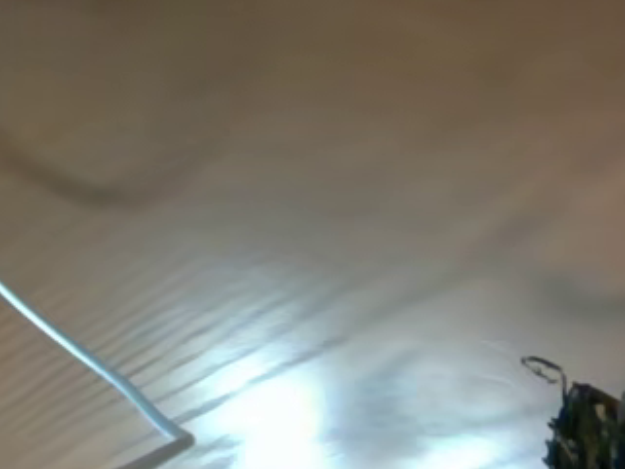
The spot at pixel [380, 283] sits 9 inches from the camera.
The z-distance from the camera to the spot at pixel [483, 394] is 9 inches.
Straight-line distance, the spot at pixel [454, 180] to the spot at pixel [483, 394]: 3 inches.
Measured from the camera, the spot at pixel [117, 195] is 8 inches away.
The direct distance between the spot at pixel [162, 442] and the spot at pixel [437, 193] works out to 5 inches.
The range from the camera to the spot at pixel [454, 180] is 8 inches.
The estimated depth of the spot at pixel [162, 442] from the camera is 9 inches.
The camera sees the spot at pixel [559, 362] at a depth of 9 inches.
